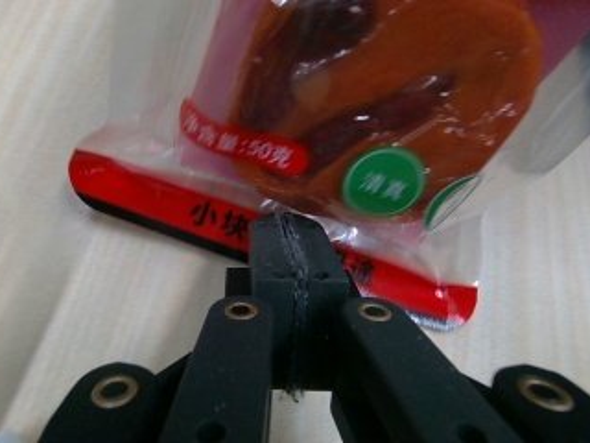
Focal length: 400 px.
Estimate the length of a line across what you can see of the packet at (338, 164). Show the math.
Actual span: about 15.9 cm
Endpoints: (70, 164), (555, 164)
Span in pixels = 555 - 70 = 485 px
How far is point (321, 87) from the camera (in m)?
0.085
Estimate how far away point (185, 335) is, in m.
0.104
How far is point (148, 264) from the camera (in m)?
0.110
